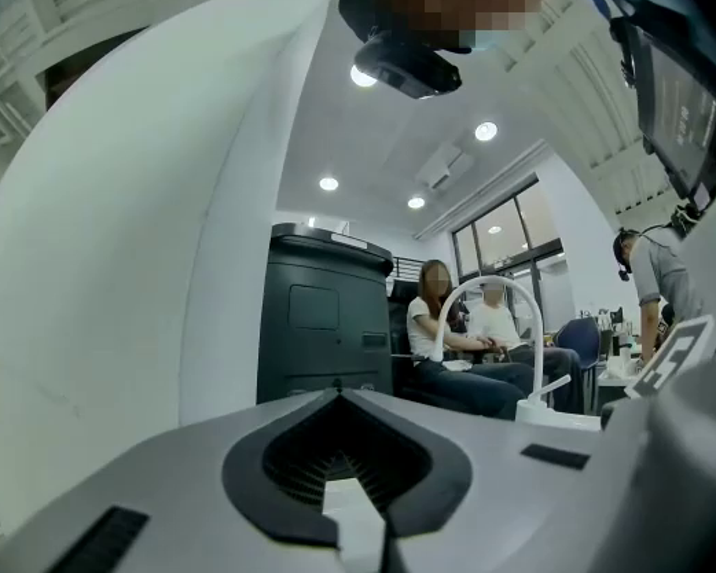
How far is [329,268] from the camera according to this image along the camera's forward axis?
62.6 cm

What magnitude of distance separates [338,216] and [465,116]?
4403 millimetres

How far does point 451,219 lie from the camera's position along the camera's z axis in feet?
19.26

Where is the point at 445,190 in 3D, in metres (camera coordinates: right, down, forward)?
(2.529, -2.714, 5.454)

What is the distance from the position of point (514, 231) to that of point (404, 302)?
5.10 meters

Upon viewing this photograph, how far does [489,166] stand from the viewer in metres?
4.60

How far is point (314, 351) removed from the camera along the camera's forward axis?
1.791 ft

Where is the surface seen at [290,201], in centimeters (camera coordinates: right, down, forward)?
(-198.1, -258.4, 576.2)

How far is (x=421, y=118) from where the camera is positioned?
368.5 centimetres

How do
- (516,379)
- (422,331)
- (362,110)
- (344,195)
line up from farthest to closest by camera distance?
(344,195)
(362,110)
(422,331)
(516,379)

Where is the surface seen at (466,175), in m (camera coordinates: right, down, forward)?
(2.964, -2.971, 4.964)

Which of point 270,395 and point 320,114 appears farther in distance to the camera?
point 320,114

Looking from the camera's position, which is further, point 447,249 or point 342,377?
point 447,249

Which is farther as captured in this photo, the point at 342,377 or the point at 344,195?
the point at 344,195

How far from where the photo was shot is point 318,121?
12.116 feet

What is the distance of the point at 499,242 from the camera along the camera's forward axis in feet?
16.67

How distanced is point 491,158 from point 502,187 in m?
0.78

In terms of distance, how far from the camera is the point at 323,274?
61.2 cm

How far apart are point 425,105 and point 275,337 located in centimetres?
506.3

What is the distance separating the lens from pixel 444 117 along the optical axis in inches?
142.19

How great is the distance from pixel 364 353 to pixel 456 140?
548.9 centimetres

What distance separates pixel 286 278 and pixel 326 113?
4691 millimetres

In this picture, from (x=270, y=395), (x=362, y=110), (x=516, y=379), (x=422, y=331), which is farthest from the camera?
(x=362, y=110)
